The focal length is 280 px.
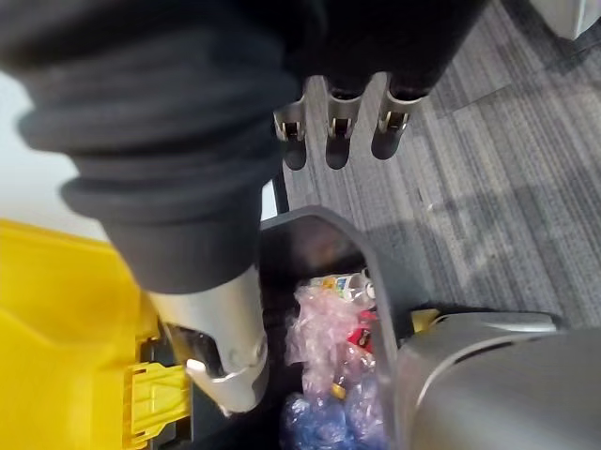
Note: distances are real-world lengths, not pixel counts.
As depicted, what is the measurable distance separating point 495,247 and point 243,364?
566mm

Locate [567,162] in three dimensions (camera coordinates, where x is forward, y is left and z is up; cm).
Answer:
(46.6, -45.4, 11.8)

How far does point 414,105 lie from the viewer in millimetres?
113

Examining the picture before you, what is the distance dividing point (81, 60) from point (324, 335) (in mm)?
491

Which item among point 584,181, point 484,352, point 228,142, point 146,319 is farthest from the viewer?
point 584,181

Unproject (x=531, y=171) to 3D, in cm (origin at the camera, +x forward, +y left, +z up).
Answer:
(49.3, -41.3, 10.9)

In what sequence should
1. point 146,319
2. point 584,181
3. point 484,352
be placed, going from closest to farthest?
point 484,352
point 146,319
point 584,181

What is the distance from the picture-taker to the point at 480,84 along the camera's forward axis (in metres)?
0.56

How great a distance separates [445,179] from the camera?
569 mm

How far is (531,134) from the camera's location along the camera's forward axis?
0.50m

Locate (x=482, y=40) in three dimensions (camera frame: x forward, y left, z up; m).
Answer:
(0.563, -0.375, 0.386)

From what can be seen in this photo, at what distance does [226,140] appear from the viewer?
0.162ft

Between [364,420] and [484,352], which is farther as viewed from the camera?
[364,420]

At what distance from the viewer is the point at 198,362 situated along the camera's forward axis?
6.4cm

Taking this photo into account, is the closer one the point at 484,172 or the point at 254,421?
the point at 254,421

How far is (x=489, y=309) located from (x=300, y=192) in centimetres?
49.4

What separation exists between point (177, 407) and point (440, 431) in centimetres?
32.0

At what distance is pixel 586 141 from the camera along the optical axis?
456 millimetres

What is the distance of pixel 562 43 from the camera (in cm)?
48.7

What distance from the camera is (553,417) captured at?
84 millimetres

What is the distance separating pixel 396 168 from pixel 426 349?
1.740ft

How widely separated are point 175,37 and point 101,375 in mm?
384

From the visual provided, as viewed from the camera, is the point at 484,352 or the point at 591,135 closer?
the point at 484,352
